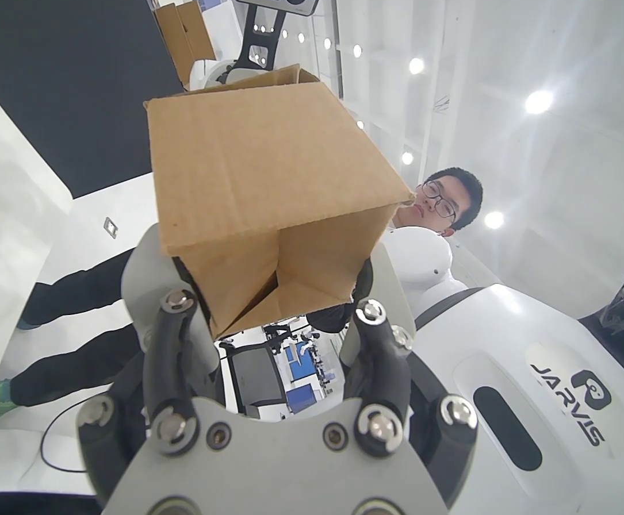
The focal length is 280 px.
Question: Compare the depth of the point at (494, 158) and the point at (401, 409). Which is farther? Tell me briefly.
Answer: I'd go with the point at (494, 158).

Question: depth of the point at (421, 1)
Tell me briefly.
Answer: The depth is 352.1 centimeters.

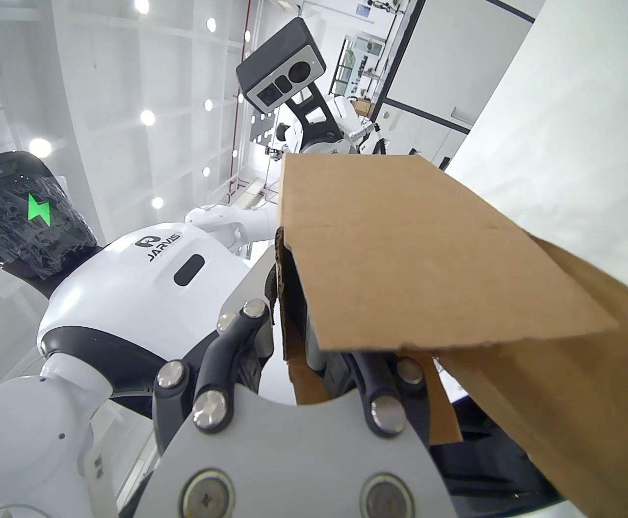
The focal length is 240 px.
Question: Compare the depth of the point at (320, 327) and the point at (239, 271). Which is farther? Tell me briefly.
Answer: I'd go with the point at (239, 271).

Question: depth of the point at (170, 432)
Tell me briefly.
Answer: The depth is 6.0 centimeters.

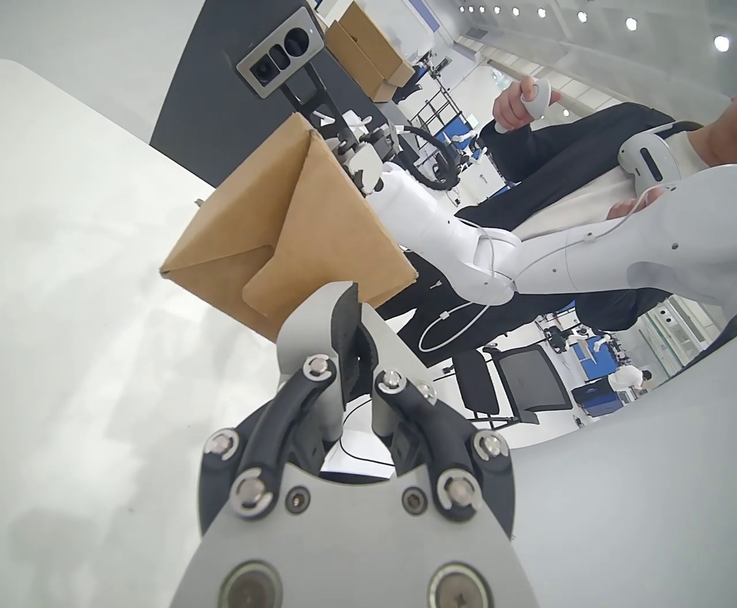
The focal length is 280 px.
Question: Compare the depth of the point at (145, 258) and the point at (464, 388). Which is farther? Tell me briefly.
Answer: I'd go with the point at (464, 388).

Question: depth of the point at (386, 258)
Tell me briefly.
Answer: The depth is 15.0 centimeters.

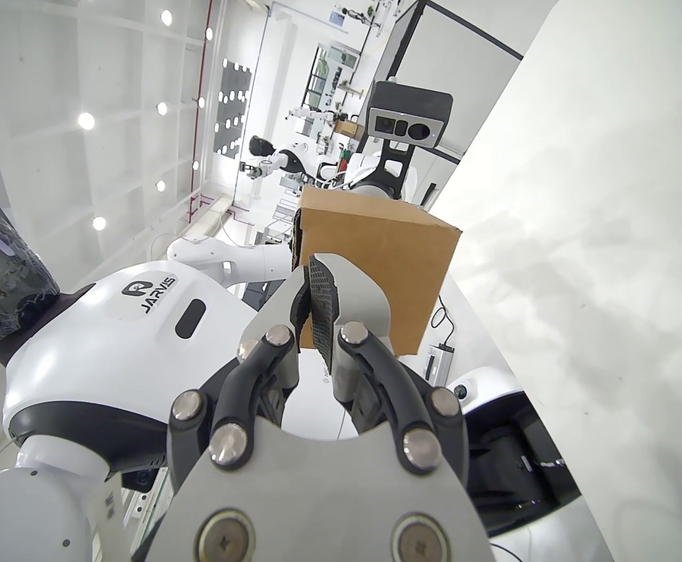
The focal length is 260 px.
Question: Compare the depth of the point at (147, 204) and the point at (90, 511). Which is farther? Tell me briefly.
Answer: I'd go with the point at (147, 204).

Question: depth of the point at (267, 149)
Tell me briefly.
Answer: The depth is 211.0 centimeters.

